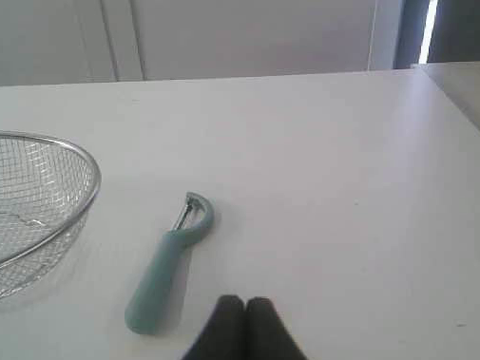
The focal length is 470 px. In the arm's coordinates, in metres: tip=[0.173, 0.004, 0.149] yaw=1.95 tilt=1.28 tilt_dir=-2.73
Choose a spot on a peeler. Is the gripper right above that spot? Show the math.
Peeler: at (165, 272)
Where the gripper would land: below the picture
Gap right in the picture ≈ -0.072 m
Gap up in the picture ≈ 0.177 m
Picture right, in the arm's axes = (cos(yaw), sin(yaw)) = (cos(1.95), sin(1.95)) = (-0.370, 0.929)
Picture up, in the arm's axes = (-sin(yaw), cos(yaw)) = (-0.929, -0.370)
Move = gap right × picture right + gap up × picture up = -0.072 × (-0.370, 0.929) + 0.177 × (-0.929, -0.370) = (-0.138, -0.132) m
Target = tip + move = (0.173, 0.004) + (-0.138, -0.132) = (0.035, -0.128) m
Distance to move = √((-0.138)² + (-0.132)²) = 0.191 m
Lined up (within 0.02 m)? 0.191 ≥ 0.02, so no
